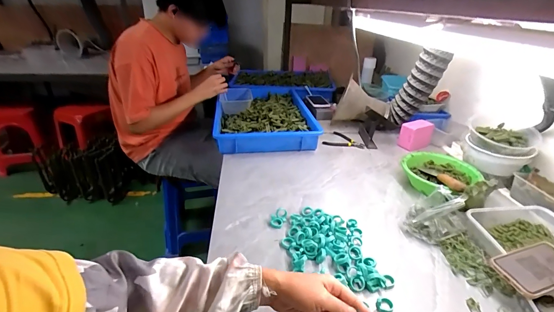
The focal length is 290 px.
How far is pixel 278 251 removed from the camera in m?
0.610

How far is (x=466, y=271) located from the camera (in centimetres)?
57.0

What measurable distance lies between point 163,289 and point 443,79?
129.9cm

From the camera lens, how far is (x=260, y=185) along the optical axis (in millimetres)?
831

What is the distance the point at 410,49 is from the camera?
1569 mm

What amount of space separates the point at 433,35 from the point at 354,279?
970mm

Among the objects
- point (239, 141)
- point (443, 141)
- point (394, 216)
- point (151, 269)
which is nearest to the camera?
point (151, 269)

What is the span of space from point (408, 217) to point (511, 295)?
0.234 meters

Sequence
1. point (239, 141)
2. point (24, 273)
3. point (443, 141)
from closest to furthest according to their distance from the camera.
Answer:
point (24, 273)
point (239, 141)
point (443, 141)

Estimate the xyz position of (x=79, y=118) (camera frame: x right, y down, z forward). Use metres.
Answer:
(-1.438, -0.277, 2.103)

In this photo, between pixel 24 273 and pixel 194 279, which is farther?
pixel 194 279

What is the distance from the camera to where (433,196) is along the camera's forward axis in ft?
2.235

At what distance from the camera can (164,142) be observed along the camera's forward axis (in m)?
1.246

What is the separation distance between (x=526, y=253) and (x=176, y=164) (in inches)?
45.94

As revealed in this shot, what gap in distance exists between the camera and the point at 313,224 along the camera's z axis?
66.2 cm

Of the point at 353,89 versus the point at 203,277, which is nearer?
the point at 203,277

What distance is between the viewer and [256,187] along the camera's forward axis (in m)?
0.821

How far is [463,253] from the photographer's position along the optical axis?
60.3cm

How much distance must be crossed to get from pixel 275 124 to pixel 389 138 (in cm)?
47.1

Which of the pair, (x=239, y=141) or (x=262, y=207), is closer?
(x=262, y=207)

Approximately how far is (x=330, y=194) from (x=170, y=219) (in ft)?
3.159

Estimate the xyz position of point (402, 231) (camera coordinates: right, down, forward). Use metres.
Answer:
(0.294, 0.177, 0.674)

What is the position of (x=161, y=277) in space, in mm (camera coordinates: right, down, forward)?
(-148, 156, 370)
